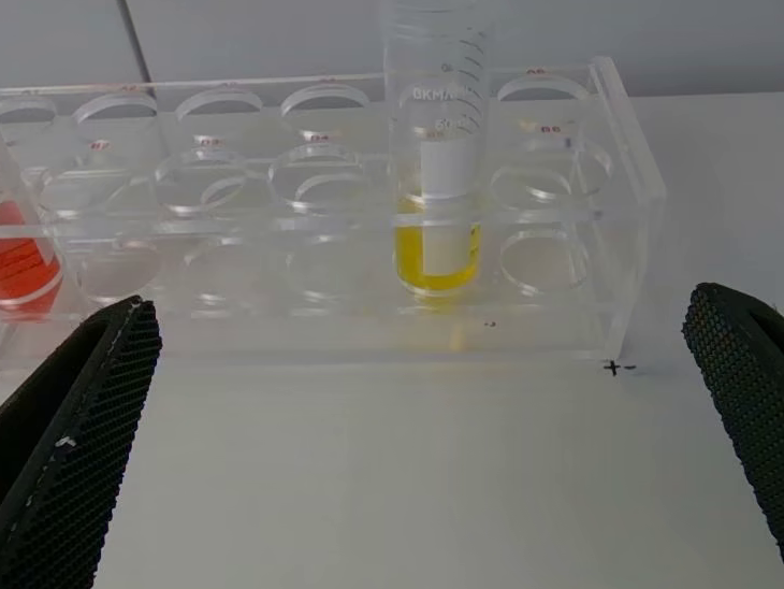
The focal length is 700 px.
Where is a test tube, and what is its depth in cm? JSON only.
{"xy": [455, 18], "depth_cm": 16.3}
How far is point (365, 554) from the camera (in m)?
0.206
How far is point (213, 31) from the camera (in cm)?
35.1
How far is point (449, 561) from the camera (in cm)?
20.3
